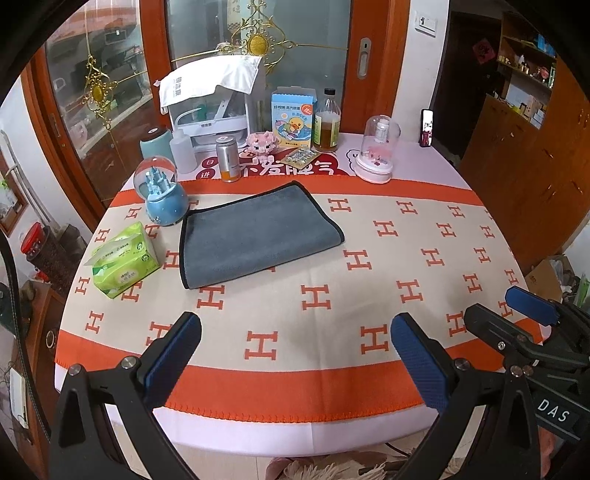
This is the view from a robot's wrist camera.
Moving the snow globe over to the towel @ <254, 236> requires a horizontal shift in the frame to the right.
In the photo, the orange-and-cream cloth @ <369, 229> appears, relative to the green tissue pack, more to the right.
